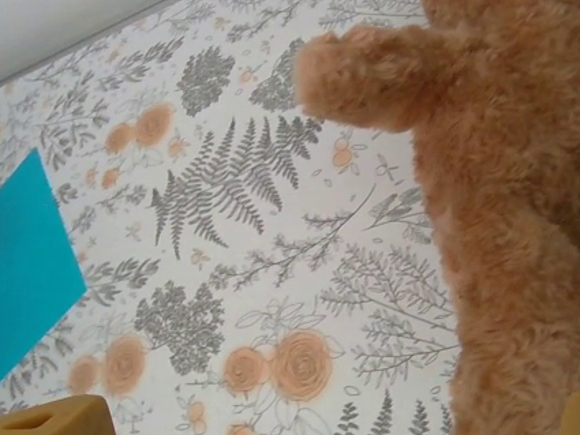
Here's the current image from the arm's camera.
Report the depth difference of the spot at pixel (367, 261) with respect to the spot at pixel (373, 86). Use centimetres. 11.4 centimeters.
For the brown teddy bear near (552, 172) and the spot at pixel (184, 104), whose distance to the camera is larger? The spot at pixel (184, 104).
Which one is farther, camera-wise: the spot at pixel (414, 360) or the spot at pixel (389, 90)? The spot at pixel (414, 360).
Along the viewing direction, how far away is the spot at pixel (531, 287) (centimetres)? 16.0 centimeters.
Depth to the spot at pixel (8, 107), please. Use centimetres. 61.4 centimeters.
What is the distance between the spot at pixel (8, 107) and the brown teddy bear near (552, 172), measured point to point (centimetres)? 59.5 centimeters.
